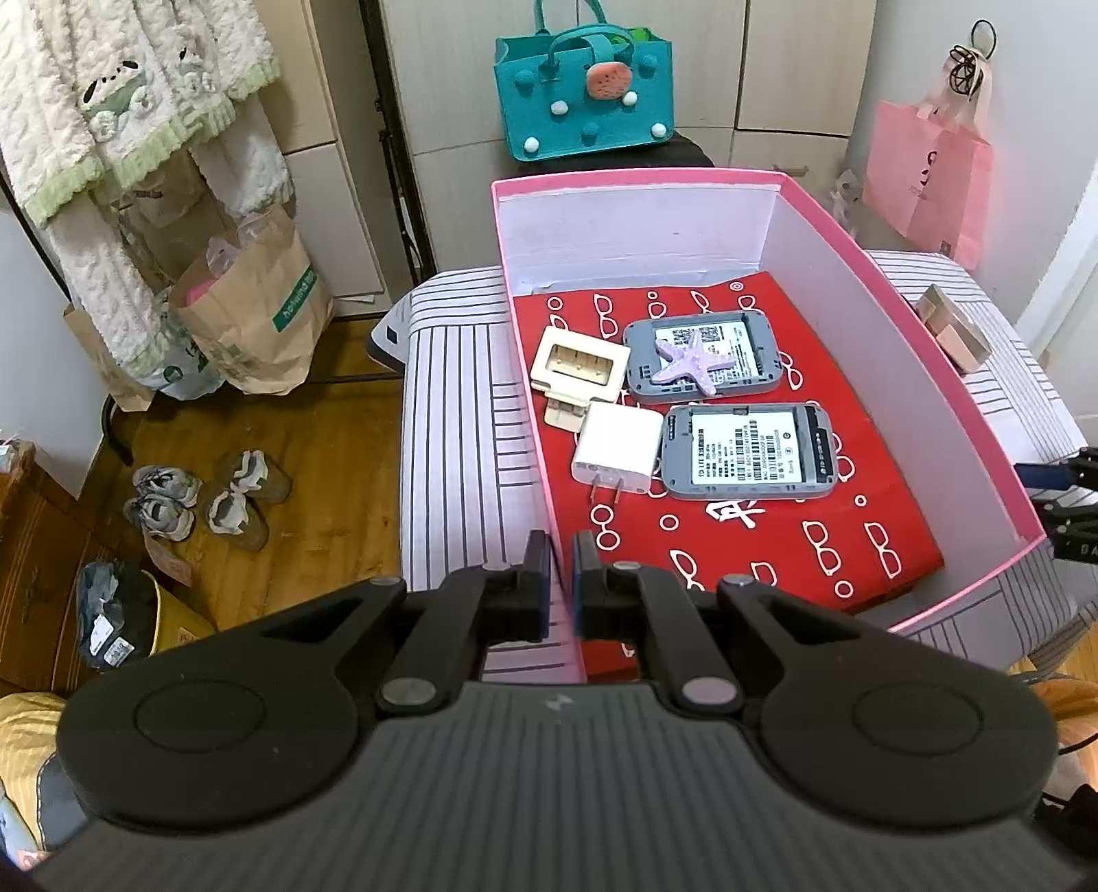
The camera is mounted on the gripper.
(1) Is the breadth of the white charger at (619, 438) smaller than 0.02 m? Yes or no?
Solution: No
